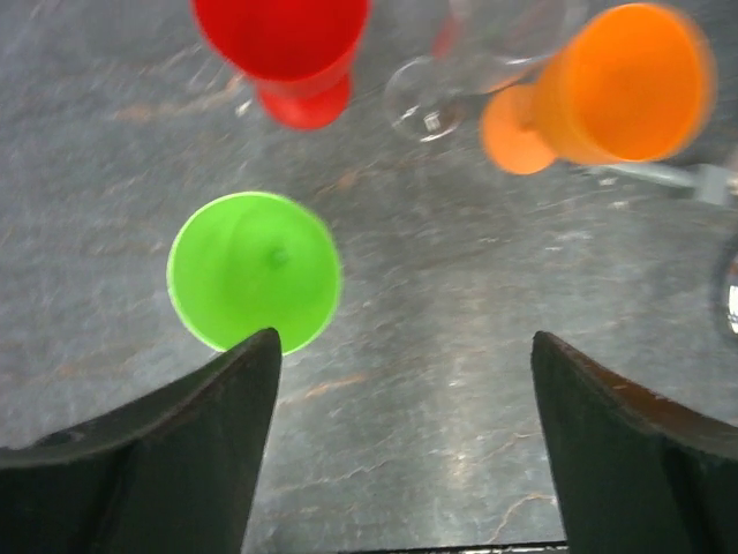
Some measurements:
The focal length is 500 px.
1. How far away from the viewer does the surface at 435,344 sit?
That's 43.5 centimeters.
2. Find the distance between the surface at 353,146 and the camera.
40.8 centimeters or so.
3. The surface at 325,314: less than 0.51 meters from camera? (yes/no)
yes
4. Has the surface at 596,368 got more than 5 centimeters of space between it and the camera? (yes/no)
yes
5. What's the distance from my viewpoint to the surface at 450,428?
Roughly 44.7 centimeters from the viewpoint.
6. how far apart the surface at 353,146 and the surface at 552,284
Around 21.3 centimeters, point to point.
